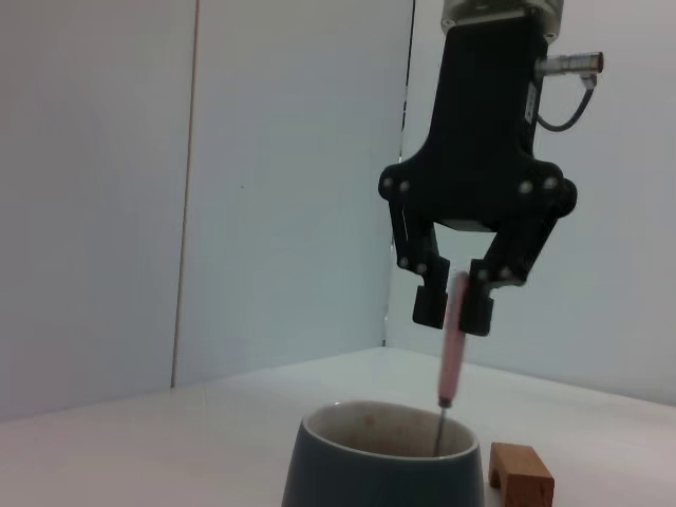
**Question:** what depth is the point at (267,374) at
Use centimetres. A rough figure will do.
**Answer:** 75 centimetres.

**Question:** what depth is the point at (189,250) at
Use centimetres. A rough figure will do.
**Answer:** 65 centimetres.

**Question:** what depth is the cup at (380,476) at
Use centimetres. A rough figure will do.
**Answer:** 26 centimetres.

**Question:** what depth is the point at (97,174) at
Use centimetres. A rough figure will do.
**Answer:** 56 centimetres.

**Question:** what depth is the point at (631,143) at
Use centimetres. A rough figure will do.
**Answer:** 78 centimetres.

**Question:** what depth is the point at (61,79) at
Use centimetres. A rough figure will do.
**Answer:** 53 centimetres.

